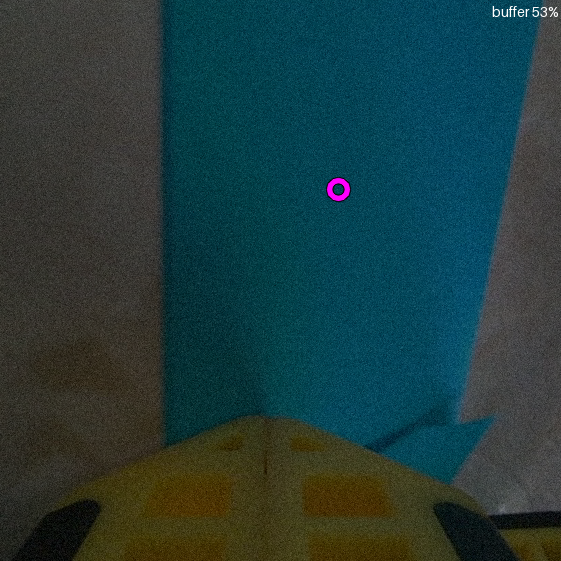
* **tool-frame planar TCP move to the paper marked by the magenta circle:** Right: 1 centimetre, up: 4 centimetres
